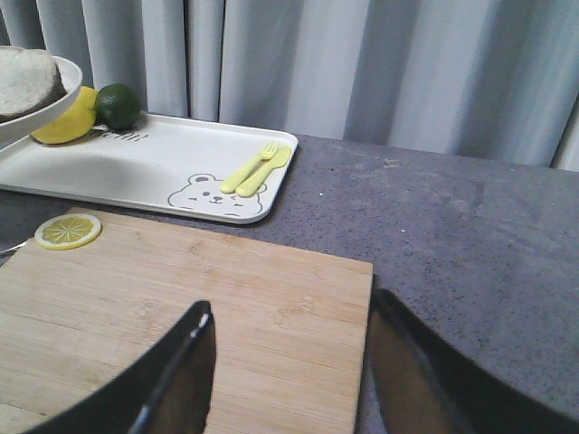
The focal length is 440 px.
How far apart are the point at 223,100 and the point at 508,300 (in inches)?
21.23

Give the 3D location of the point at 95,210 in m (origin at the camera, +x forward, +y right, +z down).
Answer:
(0.505, -0.216, 0.004)

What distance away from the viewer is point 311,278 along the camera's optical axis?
0.406m

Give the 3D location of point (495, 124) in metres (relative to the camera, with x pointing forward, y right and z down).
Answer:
(0.718, 0.333, -0.132)

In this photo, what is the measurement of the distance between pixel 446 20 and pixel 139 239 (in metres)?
0.524

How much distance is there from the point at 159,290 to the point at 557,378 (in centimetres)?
32.6

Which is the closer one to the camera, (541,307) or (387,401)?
(387,401)

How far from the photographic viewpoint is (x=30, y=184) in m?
0.531

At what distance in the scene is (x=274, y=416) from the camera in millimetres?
289

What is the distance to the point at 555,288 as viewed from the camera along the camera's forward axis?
443 millimetres

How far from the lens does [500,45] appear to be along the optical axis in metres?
0.646

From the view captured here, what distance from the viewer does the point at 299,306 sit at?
376mm

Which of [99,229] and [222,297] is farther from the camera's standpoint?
[99,229]

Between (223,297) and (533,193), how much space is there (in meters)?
0.465

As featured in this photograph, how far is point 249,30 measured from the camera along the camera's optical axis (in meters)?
0.696

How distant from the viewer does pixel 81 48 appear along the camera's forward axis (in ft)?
2.659

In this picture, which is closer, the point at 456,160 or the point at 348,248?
the point at 348,248
